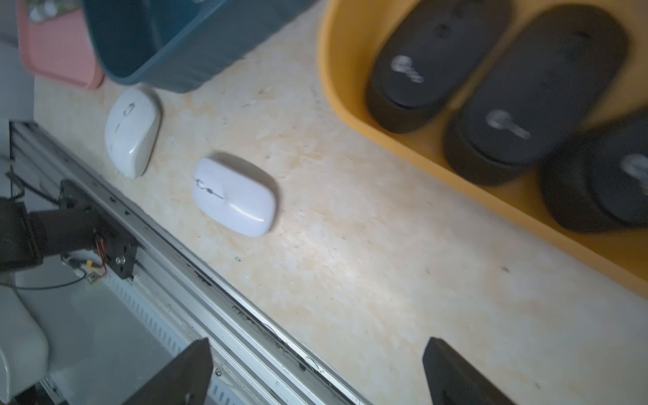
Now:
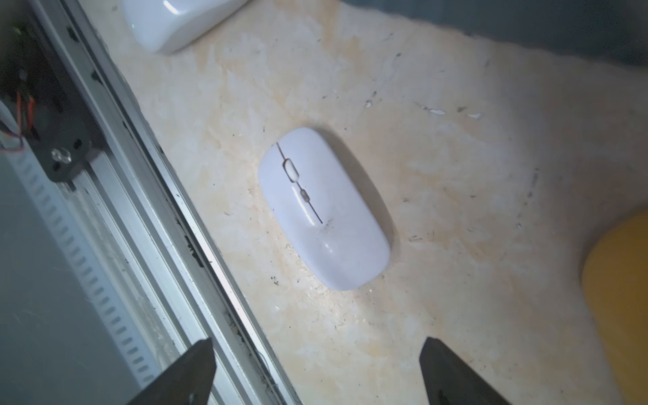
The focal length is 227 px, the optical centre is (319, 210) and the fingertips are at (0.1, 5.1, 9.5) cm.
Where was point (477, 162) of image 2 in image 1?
[285, 109]
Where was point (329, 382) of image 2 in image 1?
[301, 309]
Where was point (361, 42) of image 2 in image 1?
[207, 101]
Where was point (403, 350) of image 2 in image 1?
[323, 250]
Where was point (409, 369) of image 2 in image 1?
[335, 261]
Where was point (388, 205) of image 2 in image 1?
[261, 166]
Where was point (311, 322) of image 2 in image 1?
[268, 272]
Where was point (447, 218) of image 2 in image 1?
[291, 149]
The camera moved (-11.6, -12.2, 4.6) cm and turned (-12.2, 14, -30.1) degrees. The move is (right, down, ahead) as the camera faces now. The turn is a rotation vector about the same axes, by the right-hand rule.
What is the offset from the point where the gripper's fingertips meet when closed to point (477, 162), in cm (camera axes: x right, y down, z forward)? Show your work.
Match in image 1: (285, 109)
Lens distortion: small
With the camera's turn undone = (285, 109) rotated by (12.2, -14, 30.1) degrees = (300, 20)
Parallax in x = 300 − 477 = -177 px
Pixels from centre = 300 − 319 = -19 px
Depth = (focal length × move right − pixels from centre × move ahead) ÷ parallax = (227 × (-11.6) − (-19) × 4.6) ÷ (-177) = (-2633.2 − (-87.4)) ÷ (-177) = -2545.8 ÷ (-177) = 14.4 cm
Right of the camera = (x − centre x) × depth ÷ focal length = (477 − 319) × 14.4 ÷ 227 = 10.0 cm
Down from the camera = (y − centre y) × depth ÷ focal length = (162 − 210) × 14.4 ÷ 227 = -3.0 cm
From the fingertips = (right, down, depth) − fingertips = (10.0, -3.0, 14.4) − (0.1, 5.1, 9.5) = (9.9, -8.1, 4.9) cm
If I closed now, would that point be between the fingertips? no
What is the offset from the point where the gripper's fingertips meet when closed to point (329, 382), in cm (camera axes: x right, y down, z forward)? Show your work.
Match in image 1: (301, 309)
Lens distortion: small
With the camera's turn undone = (301, 309) rotated by (12.2, -14, 30.1) degrees = (212, 226)
Parallax in y = 226 − 382 = -156 px
Pixels from centre = 226 − 210 = 16 px
Depth = (focal length × move down − pixels from centre × move ahead) ÷ parallax = (227 × (-12.2) − 16 × 4.6) ÷ (-156) = (-2769.4 − 73.6) ÷ (-156) = -2843 ÷ (-156) = 18.2 cm
Right of the camera ≈ 0.8 cm
Down from the camera ≈ 12.8 cm
From the fingertips = (right, down, depth) − fingertips = (0.8, 12.8, 18.2) − (0.1, 5.1, 9.5) = (0.7, 7.7, 8.7) cm
If I closed now, would that point be between the fingertips? no
